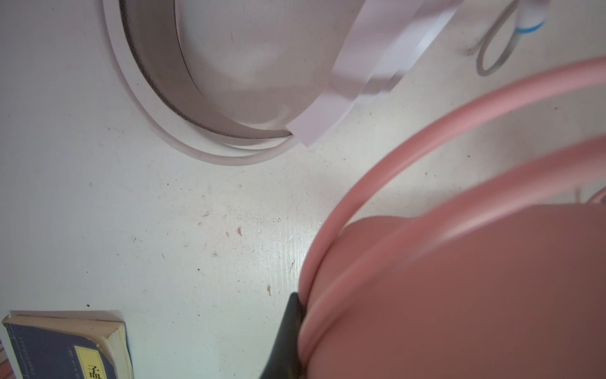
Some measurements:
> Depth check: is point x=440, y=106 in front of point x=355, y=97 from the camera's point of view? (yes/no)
no
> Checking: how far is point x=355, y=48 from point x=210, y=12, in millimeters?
144
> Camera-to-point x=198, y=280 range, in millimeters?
217
